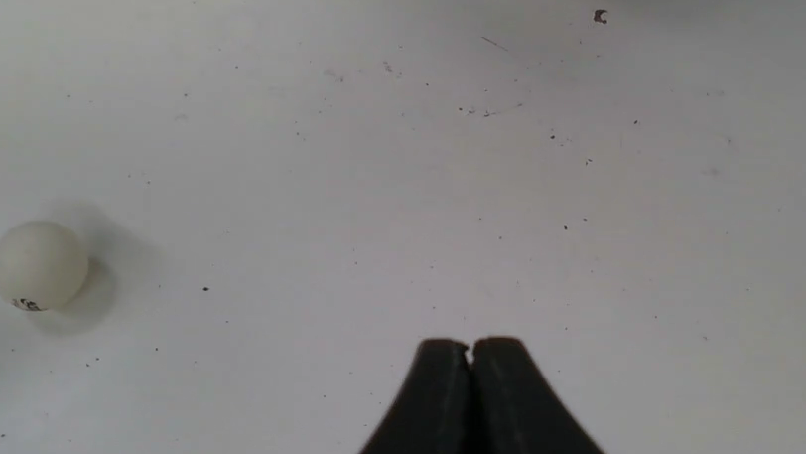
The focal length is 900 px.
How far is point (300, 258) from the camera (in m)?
0.44
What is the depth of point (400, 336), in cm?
42.6
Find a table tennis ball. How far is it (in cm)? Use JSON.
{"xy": [39, 263], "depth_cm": 40.1}
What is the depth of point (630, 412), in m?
0.41
